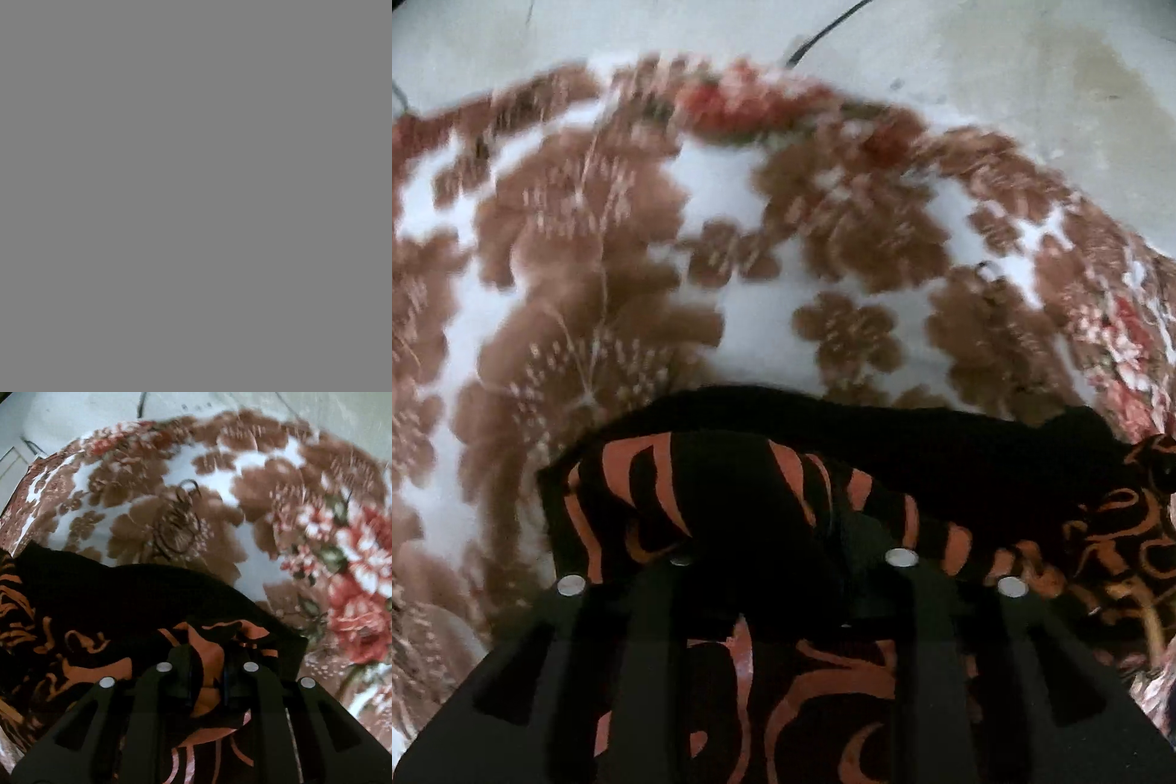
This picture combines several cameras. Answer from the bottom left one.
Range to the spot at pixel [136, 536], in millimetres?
I'd estimate 264 mm.
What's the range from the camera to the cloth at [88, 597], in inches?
Its depth is about 7.0 in.
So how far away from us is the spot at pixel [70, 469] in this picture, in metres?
It's 0.358 m away.
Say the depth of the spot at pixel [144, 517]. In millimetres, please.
Depth: 278 mm.
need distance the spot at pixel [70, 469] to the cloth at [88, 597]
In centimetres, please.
I get 46.6 cm.
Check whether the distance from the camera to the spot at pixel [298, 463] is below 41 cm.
Yes
